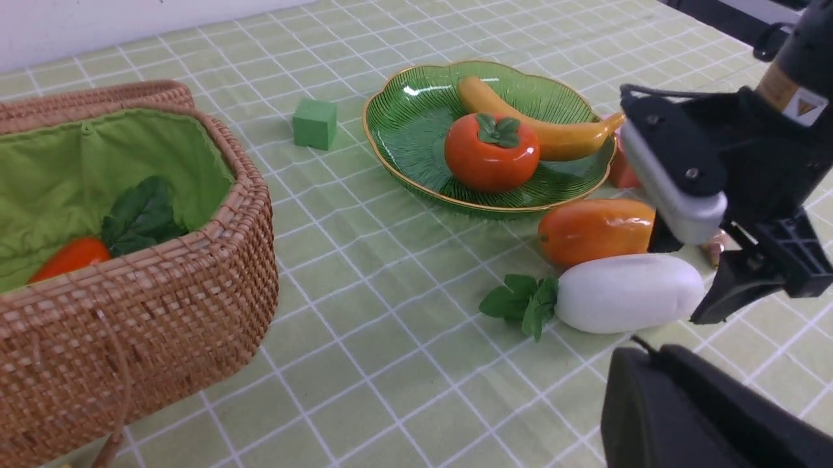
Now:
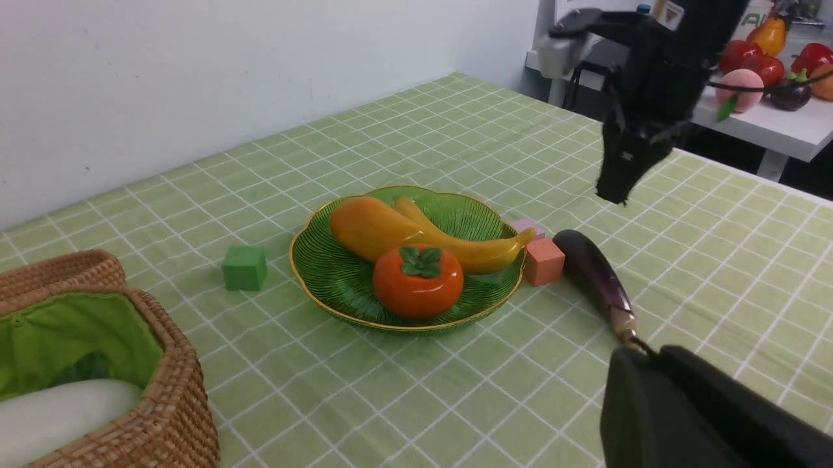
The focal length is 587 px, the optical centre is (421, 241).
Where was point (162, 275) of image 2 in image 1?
[230, 121]
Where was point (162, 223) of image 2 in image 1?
[233, 68]
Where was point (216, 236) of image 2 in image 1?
[287, 90]
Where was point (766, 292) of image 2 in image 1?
out of view
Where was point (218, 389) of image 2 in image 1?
[281, 238]
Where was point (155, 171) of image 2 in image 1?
[229, 15]
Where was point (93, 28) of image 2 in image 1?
out of view
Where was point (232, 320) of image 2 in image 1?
[298, 175]
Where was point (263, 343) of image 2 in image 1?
[327, 201]
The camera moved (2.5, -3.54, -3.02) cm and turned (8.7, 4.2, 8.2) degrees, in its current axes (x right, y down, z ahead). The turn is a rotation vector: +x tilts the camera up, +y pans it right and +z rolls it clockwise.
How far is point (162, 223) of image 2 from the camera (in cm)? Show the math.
Same point in image 1: (233, 68)
Lens distortion: small
Without the rotation = (233, 68) rotated by (-8.7, -4.2, -8.2) degrees = (174, 189)
Disparity in y = 189 - 223 = -34 px
Pixels from centre = 189 - 241 = -52 px
Depth = (focal length * move down - pixels from centre * move ahead) / disparity = (587 * (-3.54) - (-52) * (-3.02)) / (-34) = (-2077.98 - 157.04) / (-34) = -2235.02 / (-34) = 65.7 cm
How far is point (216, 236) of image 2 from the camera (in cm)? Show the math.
Same point in image 1: (287, 90)
Lens distortion: small
Without the rotation = (287, 90) rotated by (-8.7, -4.2, -8.2) degrees = (231, 203)
Disparity in y = 203 - 236 = -33 px
Pixels from centre = 203 - 241 = -38 px
Depth = (focal length * move down - pixels from centre * move ahead) / disparity = (587 * (-3.54) - (-38) * (-3.02)) / (-33) = (-2077.98 - 114.76) / (-33) = -2192.74 / (-33) = 66.4 cm
